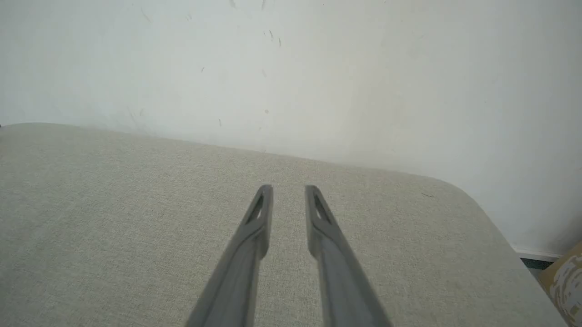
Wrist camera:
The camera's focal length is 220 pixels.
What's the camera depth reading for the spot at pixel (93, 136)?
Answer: 0.47 m.
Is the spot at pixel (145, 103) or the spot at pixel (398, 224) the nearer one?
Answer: The spot at pixel (398, 224).
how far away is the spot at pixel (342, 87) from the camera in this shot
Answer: 0.49 m.
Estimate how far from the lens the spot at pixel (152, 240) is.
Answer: 0.25 m.
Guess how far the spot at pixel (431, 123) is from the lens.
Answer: 0.50 m.
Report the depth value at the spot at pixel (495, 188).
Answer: 0.55 m.
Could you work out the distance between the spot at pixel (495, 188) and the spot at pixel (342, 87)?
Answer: 0.47 m.
